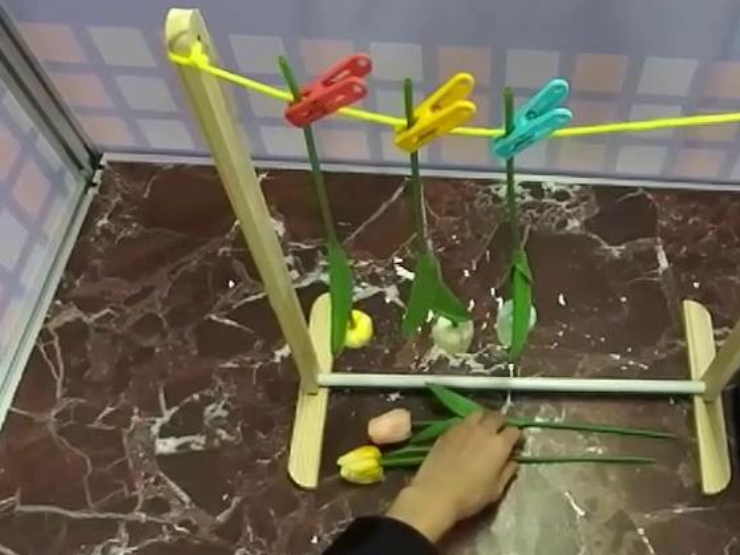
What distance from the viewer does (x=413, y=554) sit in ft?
1.763

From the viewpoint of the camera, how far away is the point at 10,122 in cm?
91.2

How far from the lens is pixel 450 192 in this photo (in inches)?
35.52

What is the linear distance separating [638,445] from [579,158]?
39.1 centimetres

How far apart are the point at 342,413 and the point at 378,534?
215 millimetres

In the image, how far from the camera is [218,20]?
0.818m

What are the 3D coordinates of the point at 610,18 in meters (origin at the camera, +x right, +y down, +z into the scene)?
(0.255, -0.275, 0.721)

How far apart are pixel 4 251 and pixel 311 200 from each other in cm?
35.3

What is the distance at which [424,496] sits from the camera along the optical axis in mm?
580

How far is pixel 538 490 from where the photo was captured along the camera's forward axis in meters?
0.685

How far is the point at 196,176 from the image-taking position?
966mm

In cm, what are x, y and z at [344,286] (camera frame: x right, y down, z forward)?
(-2.8, 1.1, 84.9)

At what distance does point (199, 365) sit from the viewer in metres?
0.810

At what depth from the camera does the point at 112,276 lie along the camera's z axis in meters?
0.886

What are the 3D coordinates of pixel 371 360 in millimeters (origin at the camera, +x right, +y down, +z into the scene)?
(3, 93, 793)

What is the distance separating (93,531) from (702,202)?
0.786 metres
